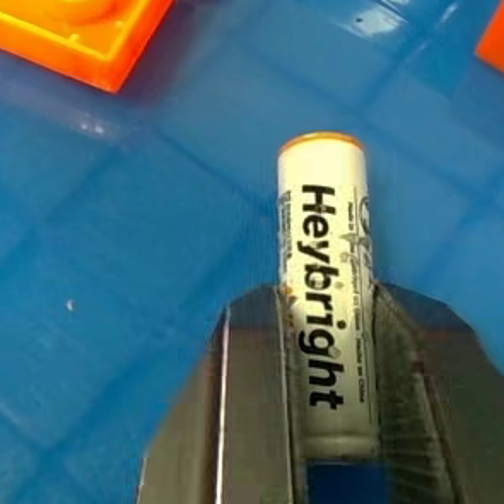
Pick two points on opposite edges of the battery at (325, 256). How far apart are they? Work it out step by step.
Physical span ≈ 4.9 cm
Opposite edges: (321, 132), (332, 460)
Apparent span = √((332 − 321)² + (460 − 132)²) = 328 px
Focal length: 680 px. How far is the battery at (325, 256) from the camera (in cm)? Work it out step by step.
Distance = focal length × physical span ÷ apparent span = 680 × 4.9 ÷ 328 = 10.2 cm
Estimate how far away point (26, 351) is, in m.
0.108
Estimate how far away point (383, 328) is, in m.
0.091
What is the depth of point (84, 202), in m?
0.119
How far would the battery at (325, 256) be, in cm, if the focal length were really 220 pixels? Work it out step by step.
Distance = focal length × physical span ÷ apparent span = 220 × 4.9 ÷ 328 = 3.3 cm
